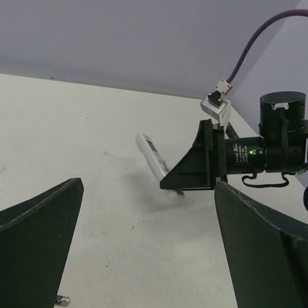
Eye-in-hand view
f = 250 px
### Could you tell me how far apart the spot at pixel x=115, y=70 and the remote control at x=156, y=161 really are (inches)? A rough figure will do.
~17 in.

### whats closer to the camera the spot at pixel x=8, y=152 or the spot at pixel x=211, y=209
The spot at pixel x=8, y=152.

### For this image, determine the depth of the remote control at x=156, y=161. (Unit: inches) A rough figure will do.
~16 in.

